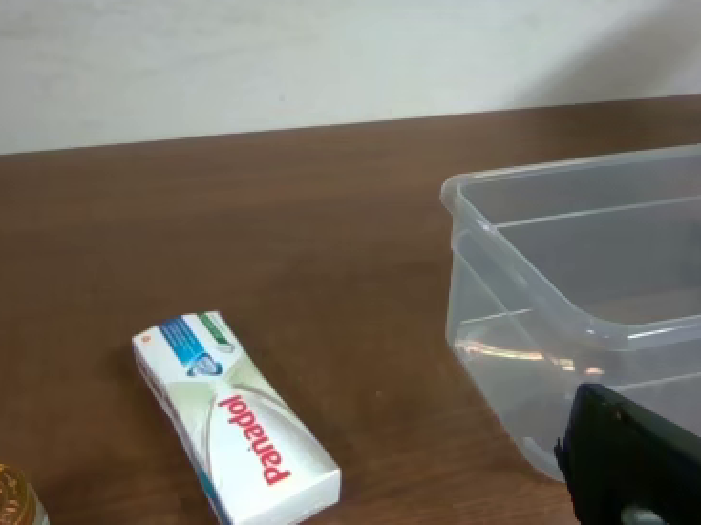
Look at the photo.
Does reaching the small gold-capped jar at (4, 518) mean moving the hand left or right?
left
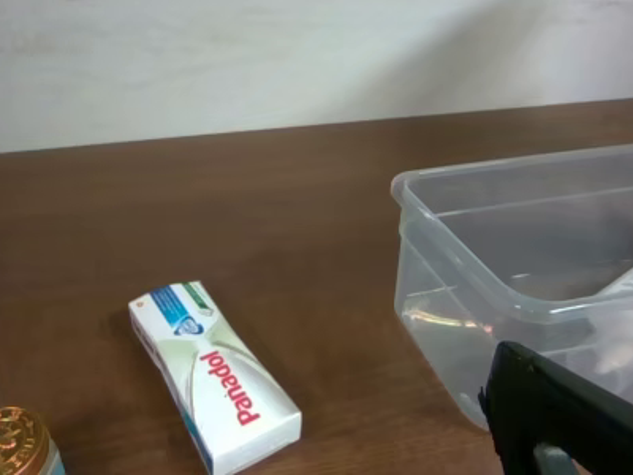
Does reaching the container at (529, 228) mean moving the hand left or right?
right
